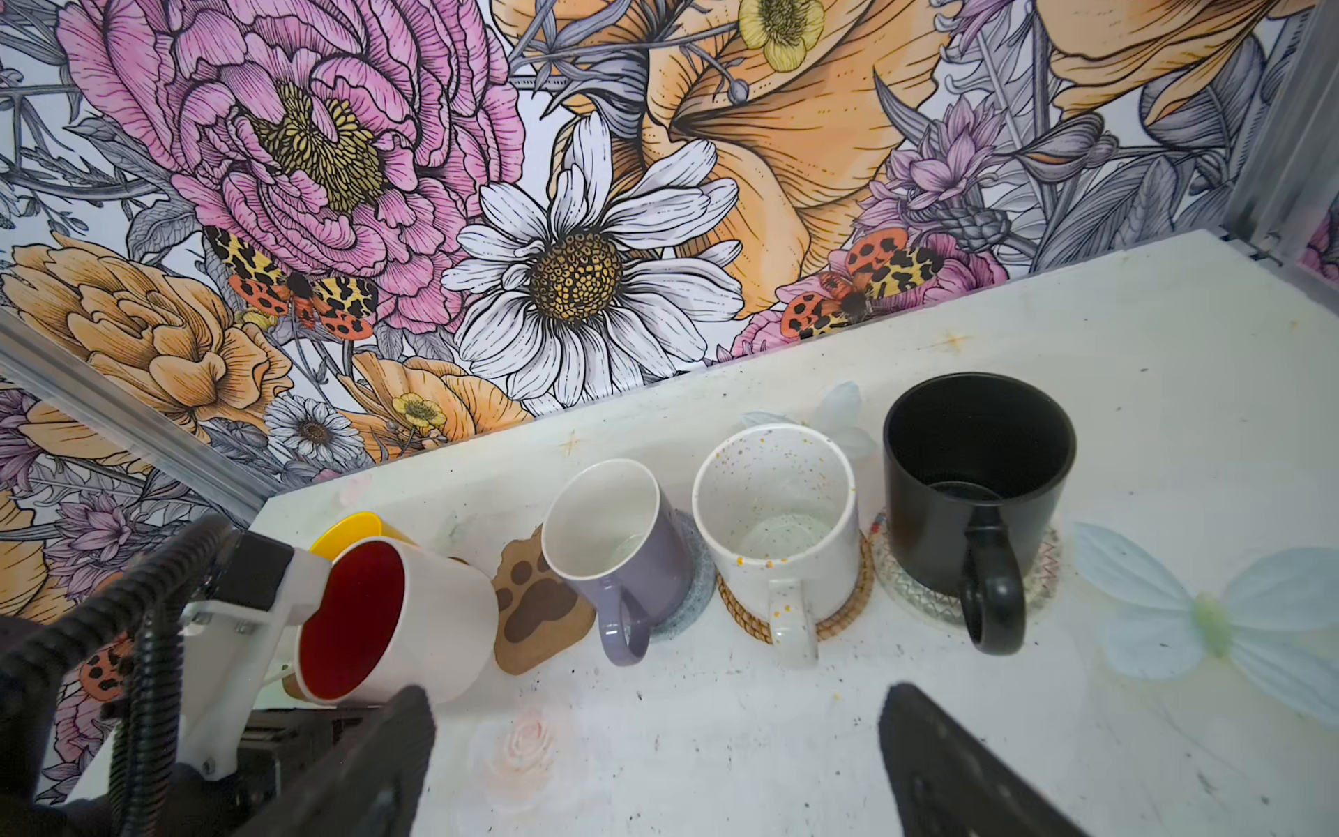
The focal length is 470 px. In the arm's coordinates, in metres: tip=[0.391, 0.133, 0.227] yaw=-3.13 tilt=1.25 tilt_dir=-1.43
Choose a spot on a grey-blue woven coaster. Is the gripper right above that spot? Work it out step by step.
Grey-blue woven coaster: at (689, 598)
Spot straight below the gripper: (807, 835)
Error right in the image ~ -0.055 m
Error up in the image ~ 0.133 m
Image right, in the arm's axes = (cos(yaw), sin(yaw)) = (cos(-3.13), sin(-3.13)) = (-1.000, -0.012)
Image up, in the arm's axes = (-sin(yaw), cos(yaw)) = (0.012, -1.000)
Move = error right * image right + error up * image up = -0.055 * (-1.000, -0.012) + 0.133 * (0.012, -1.000) = (0.057, -0.132) m
Target = tip + move = (0.391, 0.133) + (0.057, -0.132) = (0.448, 0.001) m
Distance to move = sqrt(0.057**2 + (-0.132)**2) = 0.144 m
Lined up (within 0.02 m)? 0.144 >= 0.02, so no
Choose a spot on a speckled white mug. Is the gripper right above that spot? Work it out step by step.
Speckled white mug: at (778, 522)
Spot straight below the gripper: (807, 835)
Error right in the image ~ 0.020 m, after correcting for the viewing angle (in raw pixels, the point is left of the landing spot)
Error up in the image ~ 0.167 m
Image right, in the arm's axes = (cos(yaw), sin(yaw)) = (cos(-3.13), sin(-3.13)) = (-1.000, -0.012)
Image up, in the arm's axes = (-sin(yaw), cos(yaw)) = (0.012, -1.000)
Move = error right * image right + error up * image up = 0.020 * (-1.000, -0.012) + 0.167 * (0.012, -1.000) = (-0.018, -0.167) m
Target = tip + move = (0.391, 0.133) + (-0.018, -0.167) = (0.373, -0.034) m
Distance to move = sqrt((-0.018)**2 + (-0.167)**2) = 0.168 m
Lined up (within 0.02 m)? 0.168 >= 0.02, so no
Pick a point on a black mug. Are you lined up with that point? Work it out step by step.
Black mug: at (978, 464)
Spot straight below the gripper: (807, 835)
Error right in the image ~ 0.144 m
Error up in the image ~ 0.153 m
Image right, in the arm's axes = (cos(yaw), sin(yaw)) = (cos(-3.13), sin(-3.13)) = (-1.000, -0.012)
Image up, in the arm's axes = (-sin(yaw), cos(yaw)) = (0.012, -1.000)
Move = error right * image right + error up * image up = 0.144 * (-1.000, -0.012) + 0.153 * (0.012, -1.000) = (-0.142, -0.155) m
Target = tip + move = (0.391, 0.133) + (-0.142, -0.155) = (0.249, -0.022) m
Distance to move = sqrt((-0.142)**2 + (-0.155)**2) = 0.210 m
Lined up (within 0.02 m)? 0.210 >= 0.02, so no
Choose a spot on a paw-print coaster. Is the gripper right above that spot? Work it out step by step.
Paw-print coaster: at (535, 602)
Spot straight below the gripper: (807, 835)
Error right in the image ~ -0.190 m
Error up in the image ~ 0.155 m
Image right, in the arm's axes = (cos(yaw), sin(yaw)) = (cos(-3.13), sin(-3.13)) = (-1.000, -0.012)
Image up, in the arm's axes = (-sin(yaw), cos(yaw)) = (0.012, -1.000)
Move = error right * image right + error up * image up = -0.190 * (-1.000, -0.012) + 0.155 * (0.012, -1.000) = (0.192, -0.153) m
Target = tip + move = (0.391, 0.133) + (0.192, -0.153) = (0.583, -0.020) m
Distance to move = sqrt(0.192**2 + (-0.153)**2) = 0.246 m
Lined up (within 0.02 m)? 0.246 >= 0.02, so no
